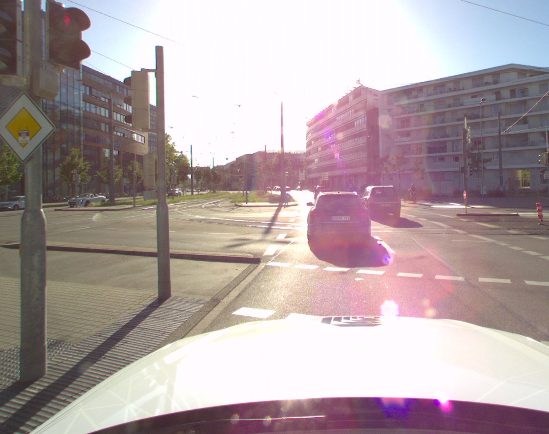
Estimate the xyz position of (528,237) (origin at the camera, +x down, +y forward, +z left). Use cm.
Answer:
(68, 952, -758)

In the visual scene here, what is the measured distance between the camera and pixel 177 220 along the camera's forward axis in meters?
21.2

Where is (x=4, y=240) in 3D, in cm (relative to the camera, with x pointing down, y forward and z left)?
(71, 1533, 940)

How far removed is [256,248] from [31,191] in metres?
64.4

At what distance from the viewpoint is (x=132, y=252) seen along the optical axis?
9940 mm

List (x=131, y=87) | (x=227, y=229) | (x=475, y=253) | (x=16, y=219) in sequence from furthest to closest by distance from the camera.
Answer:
1. (x=16, y=219)
2. (x=227, y=229)
3. (x=475, y=253)
4. (x=131, y=87)

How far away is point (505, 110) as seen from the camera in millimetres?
53264

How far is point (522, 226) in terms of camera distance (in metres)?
12.0

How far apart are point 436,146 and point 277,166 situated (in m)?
34.1

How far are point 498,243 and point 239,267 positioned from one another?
676 cm

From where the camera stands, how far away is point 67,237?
1529cm

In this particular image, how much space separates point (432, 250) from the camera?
27.0ft

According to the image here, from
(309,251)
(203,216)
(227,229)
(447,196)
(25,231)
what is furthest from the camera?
(447,196)

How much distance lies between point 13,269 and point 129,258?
214 cm

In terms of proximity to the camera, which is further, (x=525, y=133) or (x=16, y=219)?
(x=525, y=133)

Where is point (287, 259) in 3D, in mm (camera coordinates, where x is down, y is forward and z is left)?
(896, 8041, -358)

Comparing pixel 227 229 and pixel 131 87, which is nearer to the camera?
pixel 131 87

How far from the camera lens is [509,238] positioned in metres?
9.56

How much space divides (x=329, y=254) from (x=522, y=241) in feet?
18.1

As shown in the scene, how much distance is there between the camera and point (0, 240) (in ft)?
50.0

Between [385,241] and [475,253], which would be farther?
[385,241]

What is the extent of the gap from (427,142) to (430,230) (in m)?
59.6

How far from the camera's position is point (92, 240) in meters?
14.2
